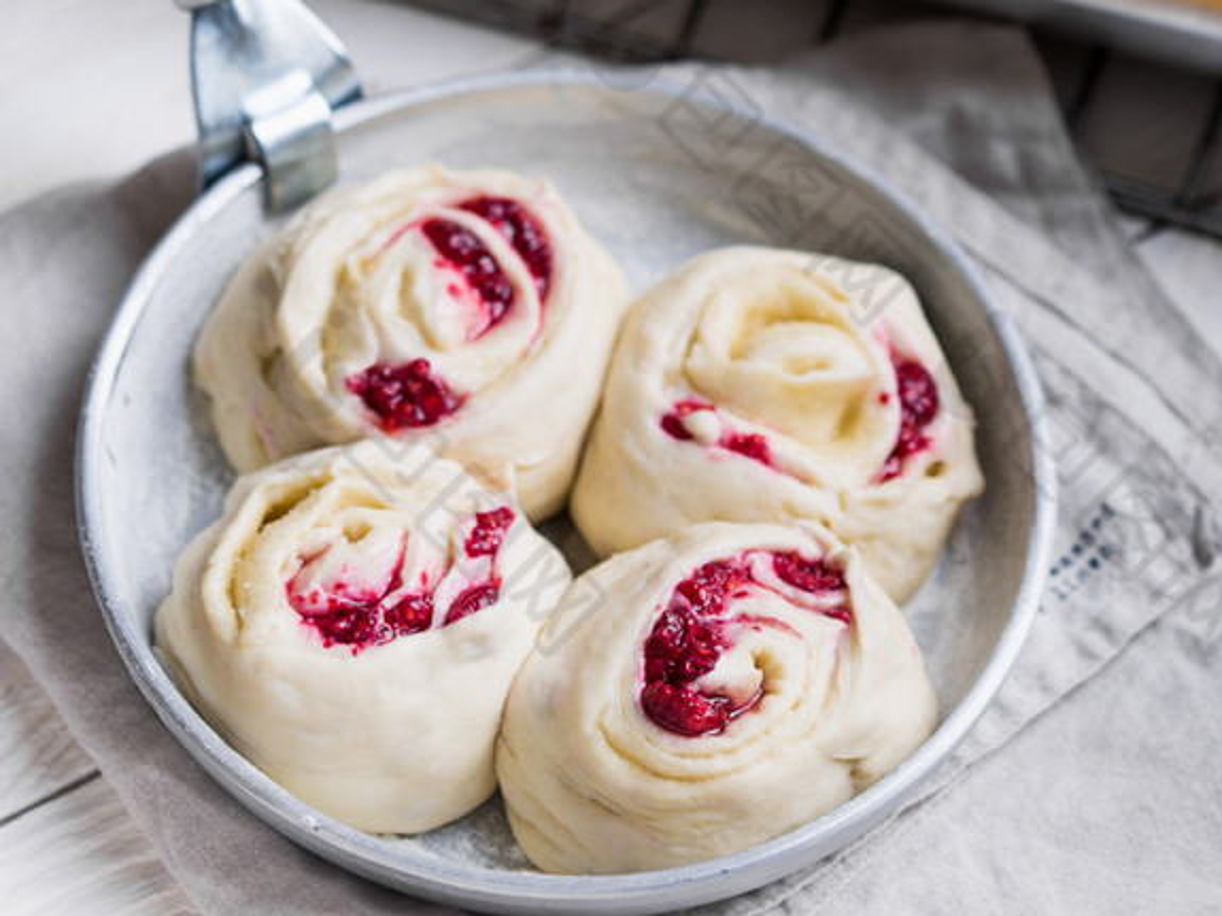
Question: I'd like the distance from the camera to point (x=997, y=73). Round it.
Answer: ~28 in.

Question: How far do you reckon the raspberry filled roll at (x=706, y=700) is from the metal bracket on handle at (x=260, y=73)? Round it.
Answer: ~6 in.

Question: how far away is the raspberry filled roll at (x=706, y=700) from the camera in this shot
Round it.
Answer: ~22 in.

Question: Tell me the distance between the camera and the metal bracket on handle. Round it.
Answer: ~25 in.

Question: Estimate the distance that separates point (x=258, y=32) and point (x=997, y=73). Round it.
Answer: ~7 in.

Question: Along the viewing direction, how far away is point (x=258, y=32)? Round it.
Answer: ~24 in.

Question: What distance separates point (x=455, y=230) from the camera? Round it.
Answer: ~24 in.

